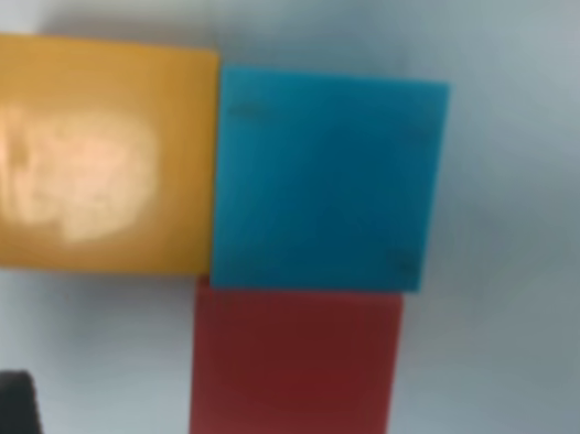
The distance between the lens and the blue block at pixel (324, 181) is 123 mm.
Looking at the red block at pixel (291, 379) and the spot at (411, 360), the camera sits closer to the red block at pixel (291, 379).
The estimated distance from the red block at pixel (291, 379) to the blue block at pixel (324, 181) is 42 mm.
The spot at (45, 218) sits 122 mm from the camera.
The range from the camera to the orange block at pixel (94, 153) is 121 mm.
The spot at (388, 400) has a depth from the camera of 138 mm.
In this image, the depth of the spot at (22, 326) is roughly 166 mm.
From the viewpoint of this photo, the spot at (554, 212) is 168 mm away.
